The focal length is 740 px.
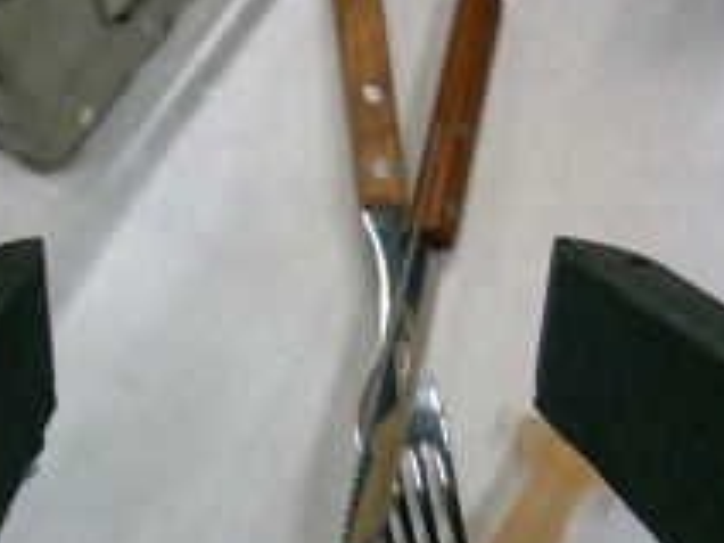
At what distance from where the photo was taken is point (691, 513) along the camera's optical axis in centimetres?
8.5

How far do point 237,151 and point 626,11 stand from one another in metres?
0.147

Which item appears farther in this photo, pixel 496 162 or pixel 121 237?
pixel 496 162

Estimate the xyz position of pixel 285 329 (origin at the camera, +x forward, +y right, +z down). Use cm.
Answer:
(20.5, -2.2, 1.6)

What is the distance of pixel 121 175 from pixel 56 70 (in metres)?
0.044

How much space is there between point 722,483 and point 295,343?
5.28 inches

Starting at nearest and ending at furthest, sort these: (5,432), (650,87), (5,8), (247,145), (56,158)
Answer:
(5,432), (5,8), (56,158), (247,145), (650,87)

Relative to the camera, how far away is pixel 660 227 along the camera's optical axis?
23.8 cm

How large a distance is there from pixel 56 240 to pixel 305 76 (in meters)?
0.095

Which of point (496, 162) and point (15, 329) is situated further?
point (496, 162)

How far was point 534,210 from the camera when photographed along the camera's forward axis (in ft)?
0.765

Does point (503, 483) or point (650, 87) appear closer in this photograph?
point (503, 483)

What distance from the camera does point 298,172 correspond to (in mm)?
224

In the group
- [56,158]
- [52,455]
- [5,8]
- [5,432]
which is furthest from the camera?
[56,158]

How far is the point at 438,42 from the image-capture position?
252mm

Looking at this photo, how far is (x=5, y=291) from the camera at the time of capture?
0.078 m

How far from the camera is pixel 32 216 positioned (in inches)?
7.97

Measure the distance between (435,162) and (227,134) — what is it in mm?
63

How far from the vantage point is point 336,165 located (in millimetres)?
227

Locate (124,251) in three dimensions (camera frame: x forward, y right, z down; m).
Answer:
(0.204, -0.068, -0.006)

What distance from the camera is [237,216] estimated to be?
215mm

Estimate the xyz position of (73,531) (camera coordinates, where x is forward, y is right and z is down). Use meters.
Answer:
(0.175, -0.070, 0.064)

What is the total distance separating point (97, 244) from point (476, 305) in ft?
0.358
